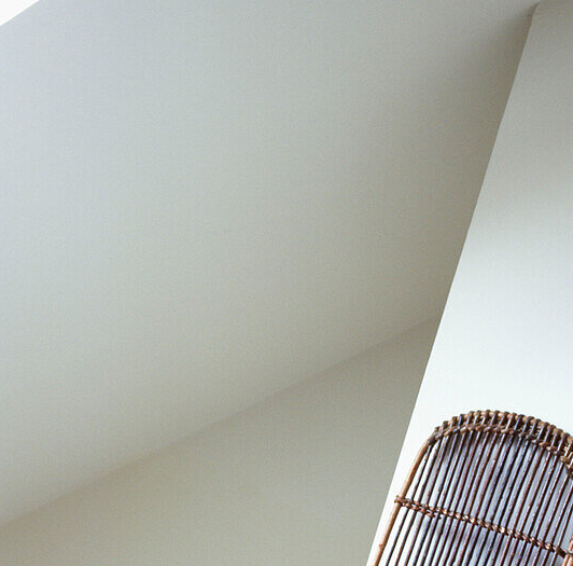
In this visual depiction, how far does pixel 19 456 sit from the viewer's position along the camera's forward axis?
3059 mm

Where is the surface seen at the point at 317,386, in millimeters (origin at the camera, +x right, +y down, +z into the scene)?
(98, 332, 3627)

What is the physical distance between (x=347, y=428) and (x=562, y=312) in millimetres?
1717

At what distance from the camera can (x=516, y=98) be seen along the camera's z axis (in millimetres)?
2206

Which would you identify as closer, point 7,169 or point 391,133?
point 7,169

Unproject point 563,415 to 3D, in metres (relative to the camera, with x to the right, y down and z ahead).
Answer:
(0.44, 0.21, 1.84)

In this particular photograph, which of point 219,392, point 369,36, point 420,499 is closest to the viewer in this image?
point 420,499

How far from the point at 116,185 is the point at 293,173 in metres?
0.43

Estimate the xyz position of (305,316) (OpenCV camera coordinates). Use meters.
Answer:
(0.05, 0.09, 3.18)

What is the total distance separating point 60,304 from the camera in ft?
8.33

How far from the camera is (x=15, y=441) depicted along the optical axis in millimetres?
2973

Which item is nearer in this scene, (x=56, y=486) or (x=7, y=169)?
(x=7, y=169)

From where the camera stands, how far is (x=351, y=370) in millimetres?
3630

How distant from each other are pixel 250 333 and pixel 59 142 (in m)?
1.08

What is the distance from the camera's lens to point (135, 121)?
2.19 metres

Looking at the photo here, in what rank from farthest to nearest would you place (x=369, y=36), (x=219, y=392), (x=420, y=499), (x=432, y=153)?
(x=219, y=392)
(x=432, y=153)
(x=369, y=36)
(x=420, y=499)

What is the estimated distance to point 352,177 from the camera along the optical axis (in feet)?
8.68

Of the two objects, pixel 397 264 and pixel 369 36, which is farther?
pixel 397 264

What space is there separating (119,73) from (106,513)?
1.82 metres

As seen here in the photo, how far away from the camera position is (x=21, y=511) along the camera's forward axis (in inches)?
134

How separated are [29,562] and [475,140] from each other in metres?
1.88

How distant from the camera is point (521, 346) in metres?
1.95

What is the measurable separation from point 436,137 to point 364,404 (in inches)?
47.1
